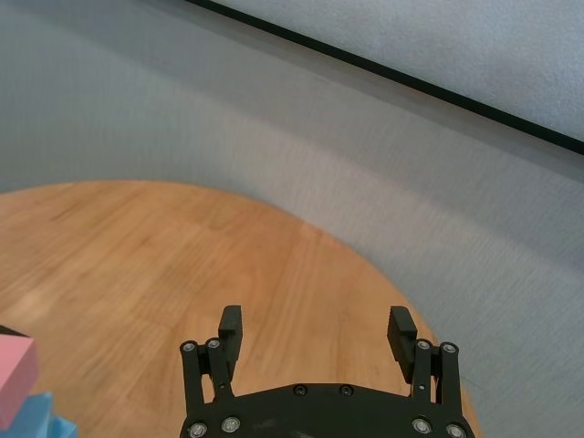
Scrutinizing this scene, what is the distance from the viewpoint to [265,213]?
554mm

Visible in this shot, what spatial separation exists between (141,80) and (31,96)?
0.340m

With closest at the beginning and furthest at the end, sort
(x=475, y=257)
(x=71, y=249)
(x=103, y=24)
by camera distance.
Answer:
(x=71, y=249)
(x=475, y=257)
(x=103, y=24)

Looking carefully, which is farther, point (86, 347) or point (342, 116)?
point (342, 116)

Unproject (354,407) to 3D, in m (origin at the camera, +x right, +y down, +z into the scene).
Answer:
(0.019, 0.055, 0.106)

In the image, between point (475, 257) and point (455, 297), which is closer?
point (475, 257)

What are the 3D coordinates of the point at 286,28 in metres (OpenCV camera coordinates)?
(-0.006, -0.241, 0.448)

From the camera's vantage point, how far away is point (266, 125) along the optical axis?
538mm

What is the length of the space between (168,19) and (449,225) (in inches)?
20.07

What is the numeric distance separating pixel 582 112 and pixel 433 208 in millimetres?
181

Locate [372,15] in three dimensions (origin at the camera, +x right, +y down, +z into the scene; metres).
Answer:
(0.091, -0.231, 0.400)

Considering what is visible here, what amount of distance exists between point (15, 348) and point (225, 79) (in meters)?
0.459

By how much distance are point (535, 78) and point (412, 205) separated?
0.637 ft

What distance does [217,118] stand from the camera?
22.56 inches

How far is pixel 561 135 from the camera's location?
355 millimetres

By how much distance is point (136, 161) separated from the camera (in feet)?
2.282

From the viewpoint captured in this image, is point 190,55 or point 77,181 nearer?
point 190,55

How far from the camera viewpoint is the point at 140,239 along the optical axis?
429 mm

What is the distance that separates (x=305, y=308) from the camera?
0.410 metres

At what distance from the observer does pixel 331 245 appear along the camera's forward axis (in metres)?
0.535

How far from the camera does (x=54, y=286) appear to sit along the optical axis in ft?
1.116

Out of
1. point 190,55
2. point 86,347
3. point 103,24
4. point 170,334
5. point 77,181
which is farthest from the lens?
point 77,181

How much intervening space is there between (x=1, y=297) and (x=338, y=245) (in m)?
0.397
